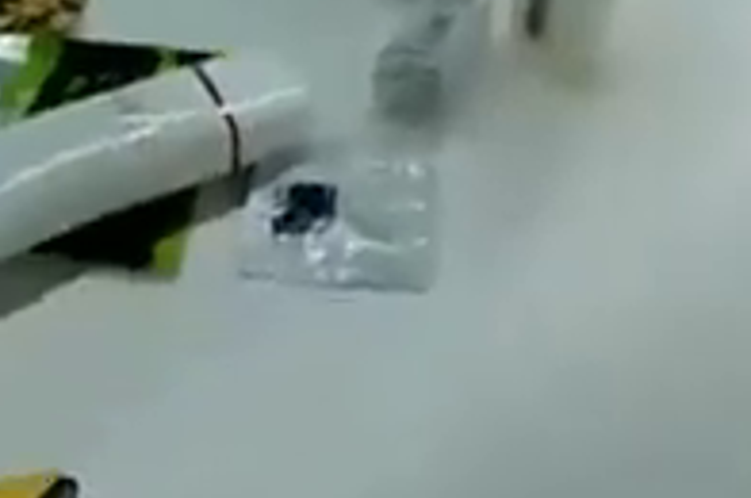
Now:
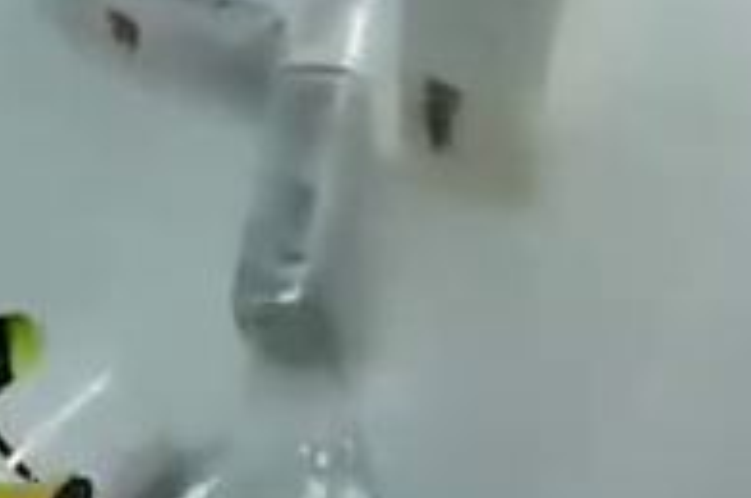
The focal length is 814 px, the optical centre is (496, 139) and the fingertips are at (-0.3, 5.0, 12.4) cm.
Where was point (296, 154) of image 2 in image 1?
[442, 5]
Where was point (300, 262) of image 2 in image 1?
[432, 47]
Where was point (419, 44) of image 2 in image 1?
out of view
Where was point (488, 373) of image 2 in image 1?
[535, 162]
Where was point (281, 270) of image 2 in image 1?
[418, 46]
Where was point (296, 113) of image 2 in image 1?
out of view
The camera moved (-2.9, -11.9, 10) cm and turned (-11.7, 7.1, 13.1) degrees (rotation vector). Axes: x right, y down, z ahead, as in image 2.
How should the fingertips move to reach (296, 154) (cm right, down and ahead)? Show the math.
In image 1: (442, 5)
Lens distortion: small
Without the rotation = (442, 5) rotated by (11.7, -7.1, -13.1) degrees = (283, -148)
Disparity in y = -148 − 154 = -302 px
Pixels from centre = -148 − 139 = -287 px
Depth = (focal length × move down − pixels from centre × move ahead) / disparity = (814 × (-11.9) − (-287) × 10) / (-302) = (-9686.6 − (-2870)) / (-302) = -6816.6 / (-302) = 22.6 cm
Right of the camera = (x − centre x) × depth / focal length = (296 − 496) × 22.6 / 814 = -5.6 cm
Down from the camera = (y − centre y) × depth / focal length = (154 − 139) × 22.6 / 814 = 0.4 cm
From the fingertips = (right, down, depth) − fingertips = (-5.6, 0.4, 22.6) − (-0.3, 5.0, 12.4) = (-5.3, -4.6, 10.2) cm
Would the fingertips close on that exact spot? no
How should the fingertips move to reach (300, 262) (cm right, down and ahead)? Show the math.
In image 1: (432, 47)
Lens distortion: small
Without the rotation = (432, 47) rotated by (11.7, -7.1, -13.1) degrees = (284, -100)
Disparity in y = -100 − 262 = -362 px
Pixels from centre = -100 − 139 = -239 px
Depth = (focal length × move down − pixels from centre × move ahead) / disparity = (814 × (-11.9) − (-239) × 10) / (-362) = (-9686.6 − (-2390)) / (-362) = -7296.6 / (-362) = 20.2 cm
Right of the camera = (x − centre x) × depth / focal length = (300 − 496) × 20.2 / 814 = -4.9 cm
Down from the camera = (y − centre y) × depth / focal length = (262 − 139) × 20.2 / 814 = 3.1 cm
From the fingertips = (right, down, depth) − fingertips = (-4.9, 3.1, 20.2) − (-0.3, 5.0, 12.4) = (-4.6, -1.9, 7.8) cm
Would the fingertips close on that exact spot? no
